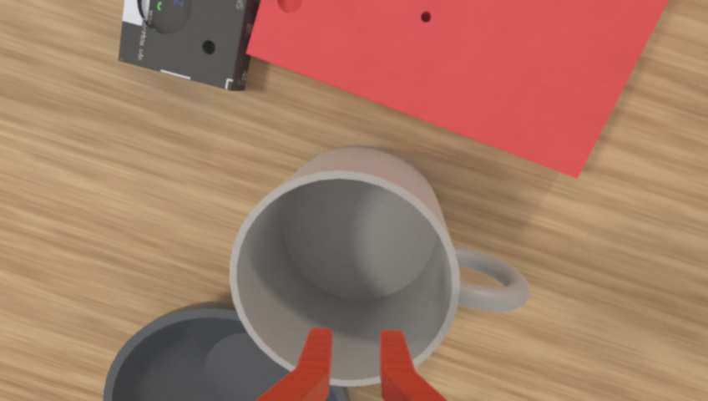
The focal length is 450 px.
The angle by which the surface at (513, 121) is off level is 0°.
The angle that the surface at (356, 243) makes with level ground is 0°.
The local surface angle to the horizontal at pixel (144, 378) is 54°.
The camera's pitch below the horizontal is 75°.
